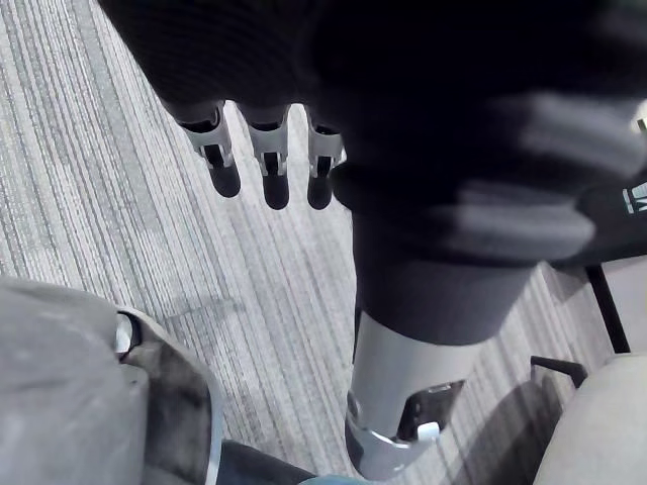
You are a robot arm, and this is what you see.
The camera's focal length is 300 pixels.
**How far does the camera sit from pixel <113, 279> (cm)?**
34.7 centimetres

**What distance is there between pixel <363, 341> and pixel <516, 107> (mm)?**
59 millimetres

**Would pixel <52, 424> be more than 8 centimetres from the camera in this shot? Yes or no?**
yes

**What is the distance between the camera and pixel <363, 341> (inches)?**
3.1 inches

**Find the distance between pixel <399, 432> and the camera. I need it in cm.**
8.4 centimetres

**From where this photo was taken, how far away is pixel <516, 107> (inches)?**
1.7 inches

